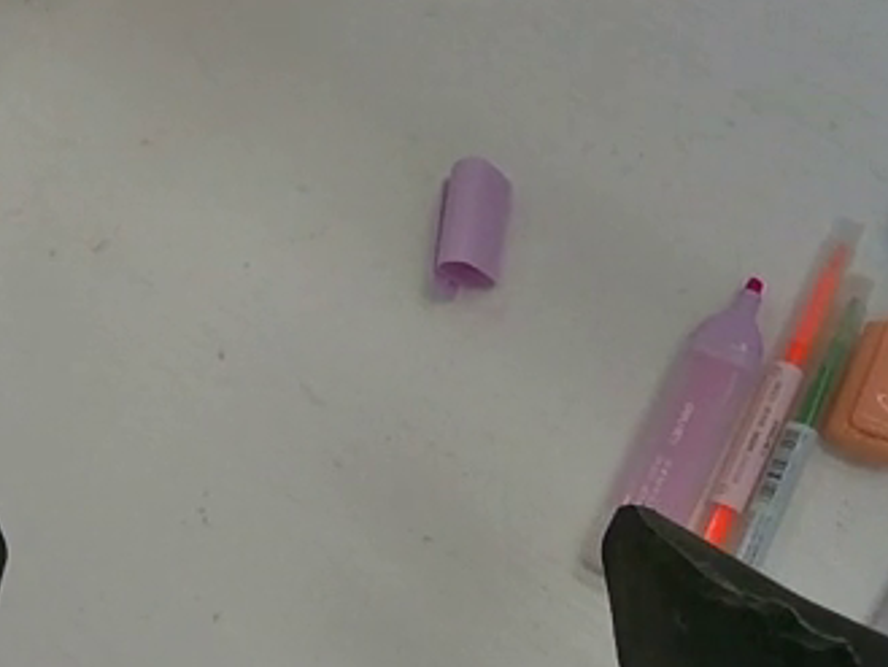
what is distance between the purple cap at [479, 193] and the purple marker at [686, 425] 100 mm
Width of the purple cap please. 23 mm
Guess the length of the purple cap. 41 mm
